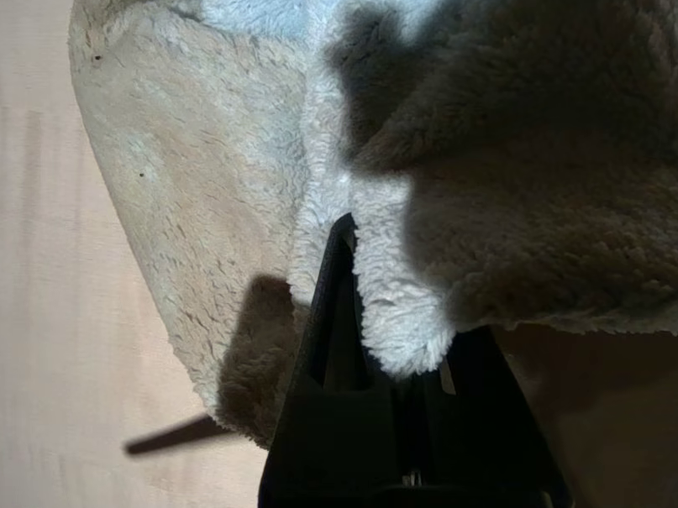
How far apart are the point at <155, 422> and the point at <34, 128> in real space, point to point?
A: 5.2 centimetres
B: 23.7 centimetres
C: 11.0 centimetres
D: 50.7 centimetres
C
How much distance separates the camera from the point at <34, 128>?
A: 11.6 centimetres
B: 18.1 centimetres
B
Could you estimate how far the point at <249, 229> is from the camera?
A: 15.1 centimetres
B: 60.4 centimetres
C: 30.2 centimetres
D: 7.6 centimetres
A
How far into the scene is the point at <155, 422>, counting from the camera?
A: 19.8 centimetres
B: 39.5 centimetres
A
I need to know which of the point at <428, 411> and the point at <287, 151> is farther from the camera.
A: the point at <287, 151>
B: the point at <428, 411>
A
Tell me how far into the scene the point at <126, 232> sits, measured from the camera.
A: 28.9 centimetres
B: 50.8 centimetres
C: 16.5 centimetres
C
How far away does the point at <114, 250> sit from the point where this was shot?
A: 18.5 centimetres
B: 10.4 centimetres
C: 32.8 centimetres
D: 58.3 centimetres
A
